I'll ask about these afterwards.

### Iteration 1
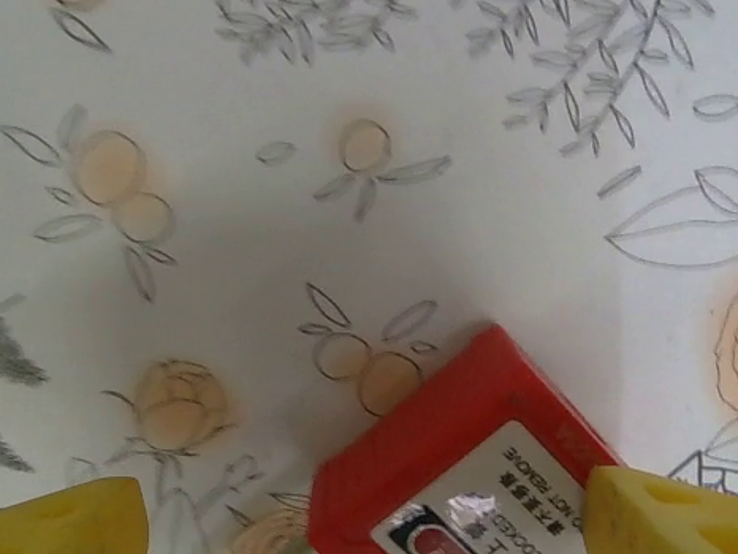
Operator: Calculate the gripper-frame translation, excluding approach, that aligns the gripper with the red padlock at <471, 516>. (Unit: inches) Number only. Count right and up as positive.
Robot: +0.7, -0.1

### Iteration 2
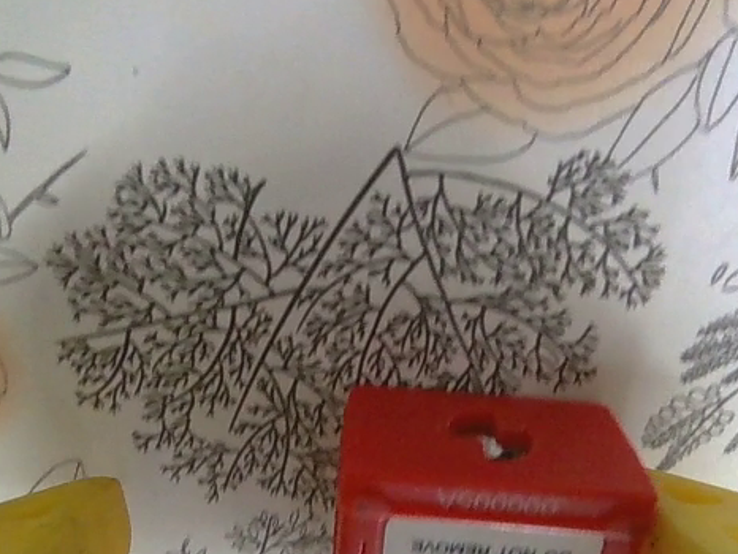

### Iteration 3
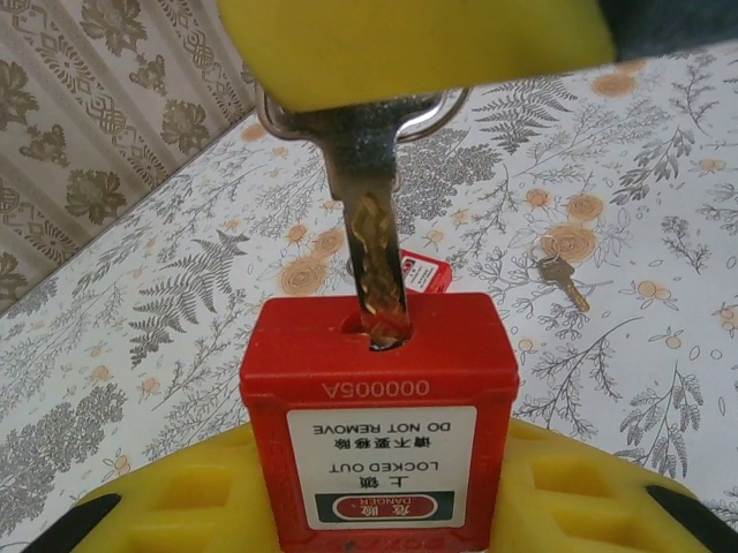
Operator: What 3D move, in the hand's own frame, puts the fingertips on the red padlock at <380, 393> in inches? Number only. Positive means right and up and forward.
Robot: +0.0, +1.2, -0.9
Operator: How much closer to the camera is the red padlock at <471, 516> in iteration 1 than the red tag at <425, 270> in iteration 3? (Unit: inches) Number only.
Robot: 9.7
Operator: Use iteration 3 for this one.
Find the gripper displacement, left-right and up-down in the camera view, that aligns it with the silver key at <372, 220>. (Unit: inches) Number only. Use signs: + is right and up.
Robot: -0.1, +2.0
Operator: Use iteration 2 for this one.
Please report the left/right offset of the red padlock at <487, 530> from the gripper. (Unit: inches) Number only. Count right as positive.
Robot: +0.6
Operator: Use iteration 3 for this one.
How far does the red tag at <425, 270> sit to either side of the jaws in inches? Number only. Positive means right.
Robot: +1.5
